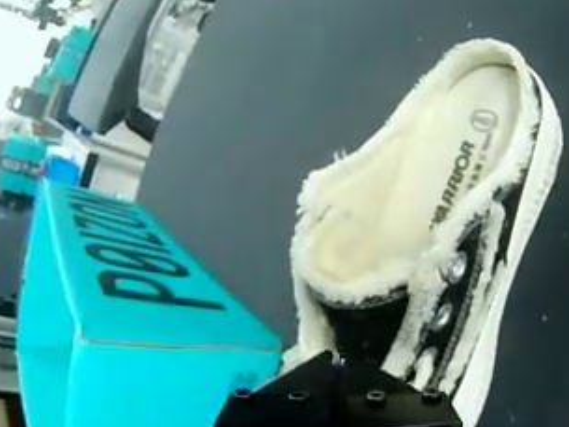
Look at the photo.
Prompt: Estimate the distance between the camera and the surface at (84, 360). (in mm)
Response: 189

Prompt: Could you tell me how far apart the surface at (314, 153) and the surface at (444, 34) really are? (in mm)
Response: 138

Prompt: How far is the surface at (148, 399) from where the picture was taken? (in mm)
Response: 220

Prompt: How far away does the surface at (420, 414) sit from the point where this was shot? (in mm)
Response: 76

